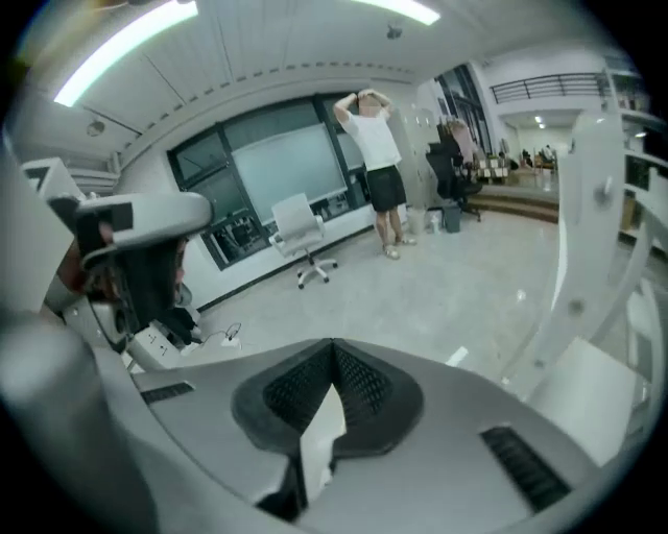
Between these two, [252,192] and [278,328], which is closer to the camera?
[278,328]

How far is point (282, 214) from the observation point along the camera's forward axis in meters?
1.742

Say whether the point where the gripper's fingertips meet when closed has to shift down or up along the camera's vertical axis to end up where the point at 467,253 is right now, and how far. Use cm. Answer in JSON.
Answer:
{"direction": "up", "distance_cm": 15.0}

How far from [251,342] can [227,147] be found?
2.724 m

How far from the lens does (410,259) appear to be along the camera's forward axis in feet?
4.972

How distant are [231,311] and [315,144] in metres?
2.847

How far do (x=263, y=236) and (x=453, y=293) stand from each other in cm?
255.4

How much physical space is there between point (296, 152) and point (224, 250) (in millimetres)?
1983

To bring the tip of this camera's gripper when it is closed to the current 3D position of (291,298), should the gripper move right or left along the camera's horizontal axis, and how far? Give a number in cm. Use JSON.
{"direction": "left", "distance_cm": 46.2}

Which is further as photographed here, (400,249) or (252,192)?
(252,192)

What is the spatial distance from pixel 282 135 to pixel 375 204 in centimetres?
201.8

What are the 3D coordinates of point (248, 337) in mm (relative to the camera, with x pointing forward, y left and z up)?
(1239, 793, -667)

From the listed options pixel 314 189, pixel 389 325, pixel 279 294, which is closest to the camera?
pixel 389 325

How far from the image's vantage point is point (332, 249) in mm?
2433

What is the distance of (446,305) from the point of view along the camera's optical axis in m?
0.906

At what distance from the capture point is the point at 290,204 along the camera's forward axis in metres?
1.736

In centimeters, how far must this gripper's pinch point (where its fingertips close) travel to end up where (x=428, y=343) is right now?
90.8

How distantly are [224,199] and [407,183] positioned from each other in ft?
9.999

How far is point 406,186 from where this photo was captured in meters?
2.518

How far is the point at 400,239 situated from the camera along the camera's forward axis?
1.845 m

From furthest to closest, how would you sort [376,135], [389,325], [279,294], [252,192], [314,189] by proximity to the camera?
[314,189]
[252,192]
[279,294]
[376,135]
[389,325]

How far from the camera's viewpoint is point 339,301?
52.03 inches

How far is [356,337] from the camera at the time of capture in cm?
95.9

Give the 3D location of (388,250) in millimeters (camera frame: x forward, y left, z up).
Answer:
(1697, -584, 147)

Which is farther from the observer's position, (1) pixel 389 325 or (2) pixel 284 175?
(2) pixel 284 175

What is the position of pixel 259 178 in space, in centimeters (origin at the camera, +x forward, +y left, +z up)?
(213.5, 120.6, 133.5)

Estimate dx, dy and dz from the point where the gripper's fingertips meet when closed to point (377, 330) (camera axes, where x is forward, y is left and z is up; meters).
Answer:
(0.846, -0.271, -0.375)
